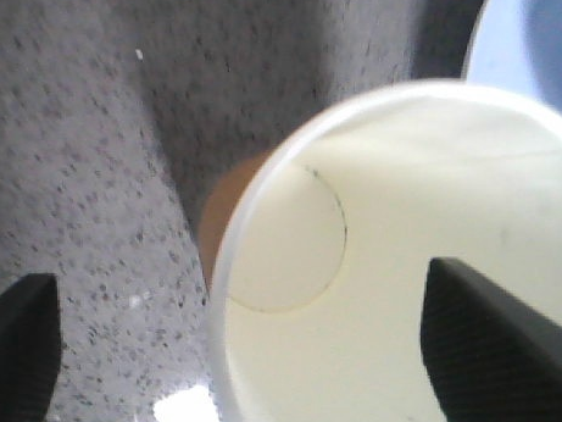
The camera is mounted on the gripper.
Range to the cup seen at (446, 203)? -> 16.7 cm.
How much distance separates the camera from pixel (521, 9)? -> 23.9 cm.
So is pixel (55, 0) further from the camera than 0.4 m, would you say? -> No.
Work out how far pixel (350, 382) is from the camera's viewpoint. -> 17.9 cm.
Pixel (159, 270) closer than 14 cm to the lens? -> No.
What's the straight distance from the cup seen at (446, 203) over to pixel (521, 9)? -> 11.7 cm.
